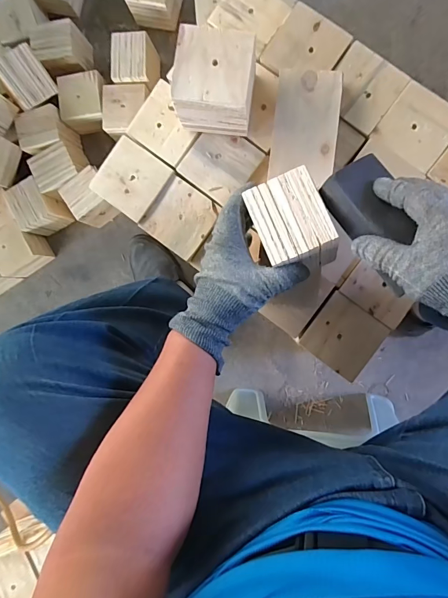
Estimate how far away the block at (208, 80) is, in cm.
46.4
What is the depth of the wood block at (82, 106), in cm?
81.0
